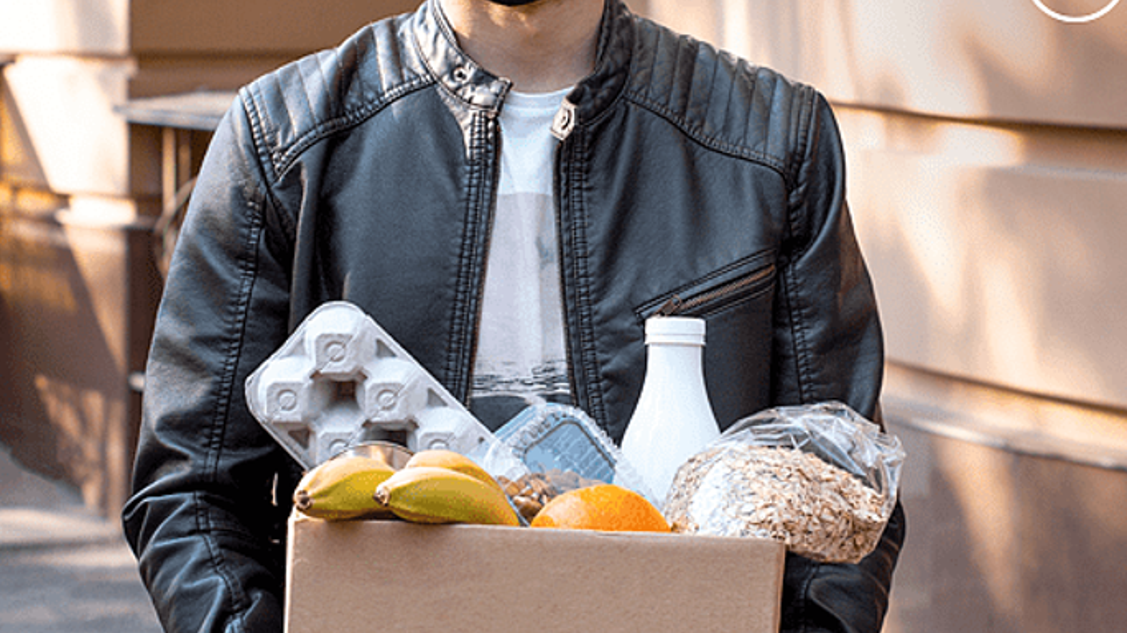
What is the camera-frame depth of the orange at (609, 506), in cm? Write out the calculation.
Opposite edges: (530, 521), (668, 524)
Physical size across the view ≈ 8.8 cm
Apparent size = √((668 - 530)² + (524 - 521)²) = 138 px
Focal length ≈ 4040 px
Distance = focal length × physical size / apparent size = 4040 × 8.8 / 138 = 257.6 cm
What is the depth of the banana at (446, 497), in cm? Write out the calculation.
Opposite edges: (373, 496), (508, 500)
Physical size across the view ≈ 8.4 cm
Apparent size = √((508 - 373)² + (500 - 496)²) = 135 px
Distance = focal length × physical size / apparent size = 4040 × 8.4 / 135 = 251.4 cm
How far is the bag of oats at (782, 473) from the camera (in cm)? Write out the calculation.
Opposite edges: (661, 497), (897, 497)
Physical size across the view ≈ 15.3 cm
Apparent size = 897 - 661 = 236 px
Distance = focal length × physical size / apparent size = 4040 × 15.3 / 236 = 261.9 cm
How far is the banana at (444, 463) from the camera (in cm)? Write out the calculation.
Opposite edges: (406, 463), (495, 480)
Physical size across the view ≈ 5.7 cm
Apparent size = √((495 - 406)² + (480 - 463)²) = 91 px
Distance = focal length × physical size / apparent size = 4040 × 5.7 / 91 = 253.1 cm
